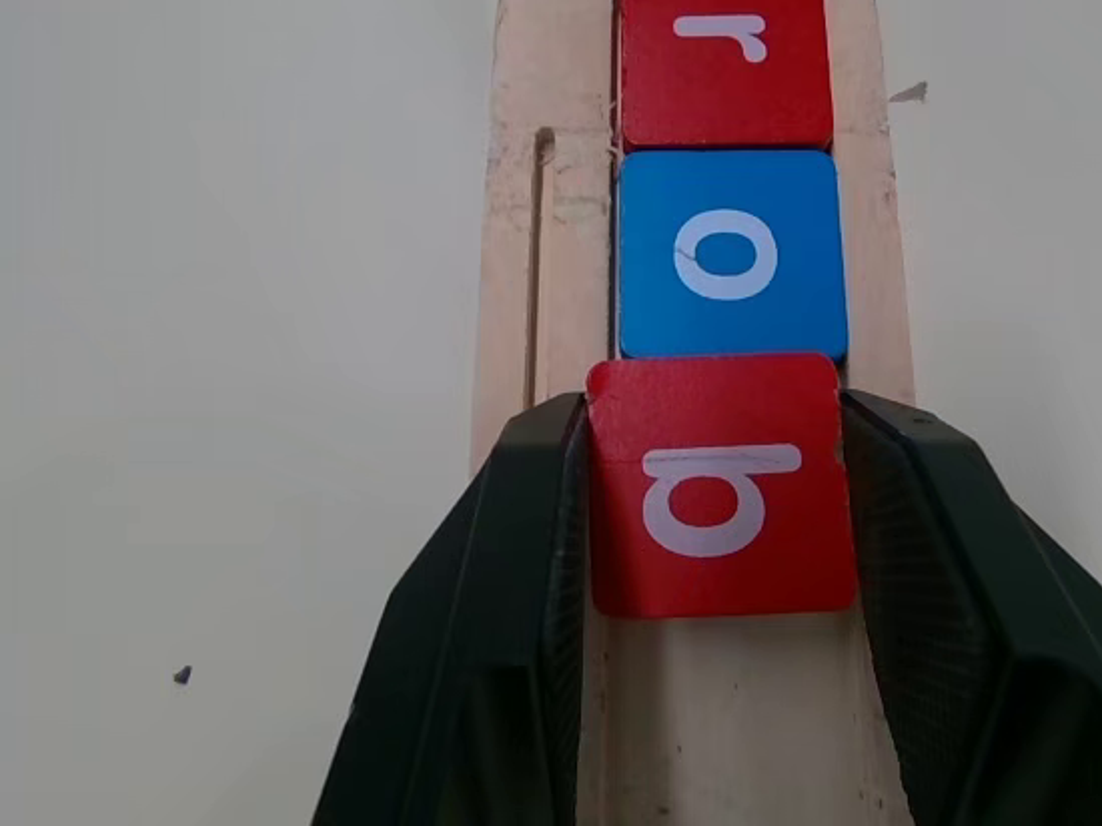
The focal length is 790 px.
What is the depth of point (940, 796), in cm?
7.1
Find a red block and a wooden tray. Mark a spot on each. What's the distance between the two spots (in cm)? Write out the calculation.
Red block: pixel (718, 516), depth ≈ 9.6 cm
Wooden tray: pixel (718, 720), depth ≈ 10.1 cm
Difference in the image plane ≈ 2.7 cm
Depth difference = 10.1 - 9.6 = 0.5 cm
Total distance = √(difference in the image plane² + depth difference²) = √(2.7² + 0.5²) = 2.7 cm
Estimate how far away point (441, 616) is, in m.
0.062
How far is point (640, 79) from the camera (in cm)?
11.9
